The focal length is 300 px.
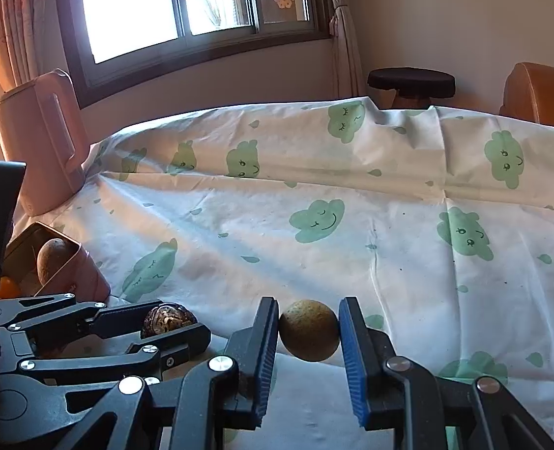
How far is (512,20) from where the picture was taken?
1.214m

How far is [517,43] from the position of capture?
1.288m

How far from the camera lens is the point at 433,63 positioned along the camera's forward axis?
181.2 centimetres

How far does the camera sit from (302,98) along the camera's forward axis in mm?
1919

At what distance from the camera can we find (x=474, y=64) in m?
1.606

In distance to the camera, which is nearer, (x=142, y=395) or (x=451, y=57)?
(x=142, y=395)

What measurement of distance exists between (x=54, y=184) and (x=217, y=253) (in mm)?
366

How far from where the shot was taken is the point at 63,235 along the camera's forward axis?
223mm

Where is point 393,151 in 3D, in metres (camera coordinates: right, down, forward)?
(0.112, -0.072, 0.271)

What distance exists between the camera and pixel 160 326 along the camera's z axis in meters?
0.162

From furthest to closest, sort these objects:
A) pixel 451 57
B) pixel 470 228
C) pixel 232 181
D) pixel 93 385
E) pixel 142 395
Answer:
pixel 451 57
pixel 232 181
pixel 470 228
pixel 93 385
pixel 142 395

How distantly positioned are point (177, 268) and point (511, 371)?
240 mm

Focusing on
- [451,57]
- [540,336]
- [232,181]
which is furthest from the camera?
[451,57]

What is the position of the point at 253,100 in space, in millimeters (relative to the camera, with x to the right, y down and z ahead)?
(-143, -714, 1632)

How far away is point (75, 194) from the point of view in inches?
16.77

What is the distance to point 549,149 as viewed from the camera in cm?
21.1

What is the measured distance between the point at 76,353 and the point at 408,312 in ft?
0.760

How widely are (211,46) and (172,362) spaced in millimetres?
1597

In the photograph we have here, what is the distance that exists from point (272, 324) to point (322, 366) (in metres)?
0.065

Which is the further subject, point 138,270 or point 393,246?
point 138,270

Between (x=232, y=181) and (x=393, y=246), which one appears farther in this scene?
(x=232, y=181)

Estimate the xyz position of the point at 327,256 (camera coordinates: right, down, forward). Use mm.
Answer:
(36, 23, 215)

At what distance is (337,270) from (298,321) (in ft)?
0.306
